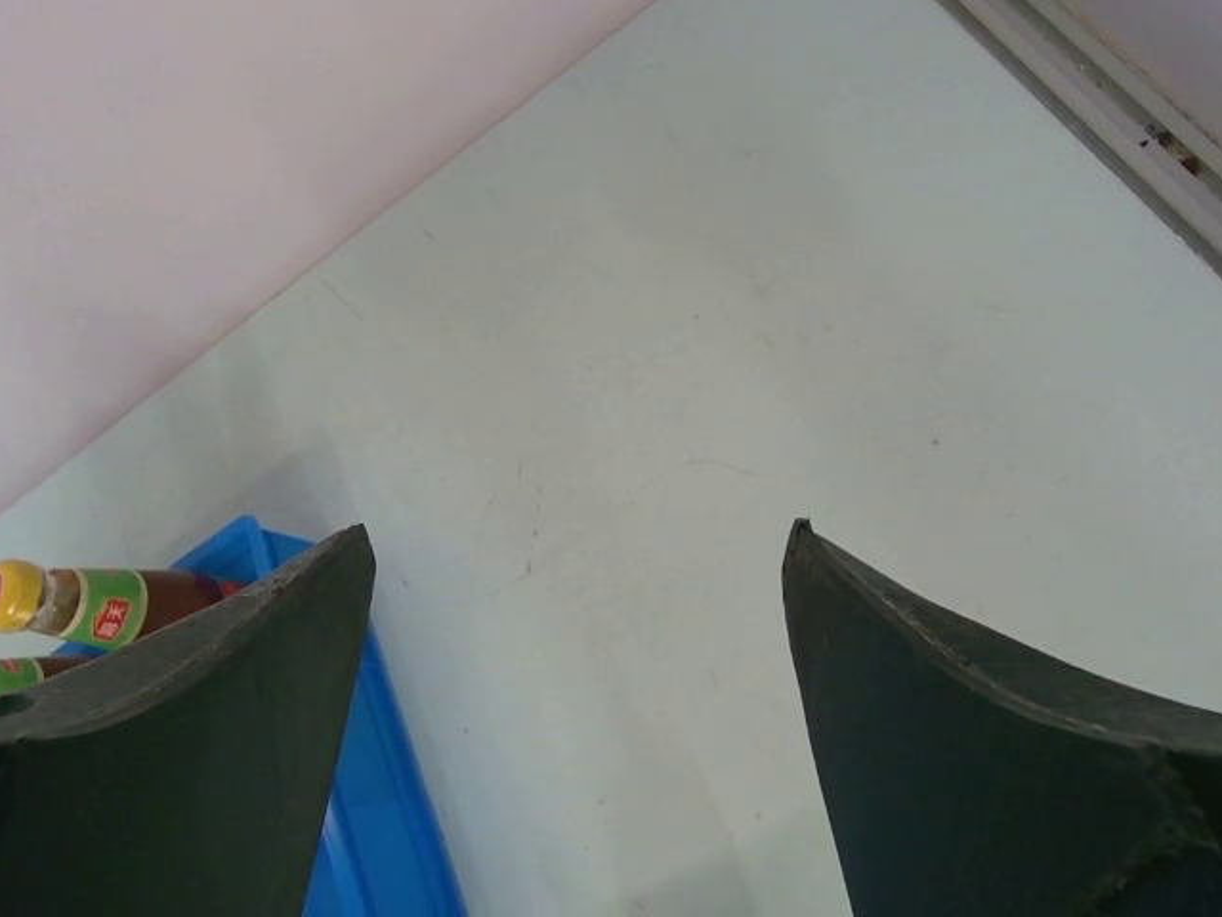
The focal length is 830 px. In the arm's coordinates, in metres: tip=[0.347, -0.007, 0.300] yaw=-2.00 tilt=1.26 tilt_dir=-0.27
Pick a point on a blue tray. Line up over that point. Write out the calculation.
Blue tray: pixel (382, 870)
Where the gripper would land: (840, 669)
Offset right in the picture ~ -0.220 m
Offset up in the picture ~ -0.093 m
Picture right, in the arm's axes = (cos(yaw), sin(yaw)) = (cos(-2.00), sin(-2.00)) = (-0.416, -0.909)
Picture up, in the arm's axes = (-sin(yaw), cos(yaw)) = (0.909, -0.416)
Move = offset right * picture right + offset up * picture up = -0.220 * (-0.416, -0.909) + (-0.093) * (0.909, -0.416) = (0.007, 0.239) m
Goal = tip + move = (0.347, -0.007) + (0.007, 0.239) = (0.354, 0.232) m
Length of the move = sqrt(0.007**2 + 0.239**2) = 0.239 m
Lined up to begin with (within 0.02 m)? 0.239 >= 0.02, so no
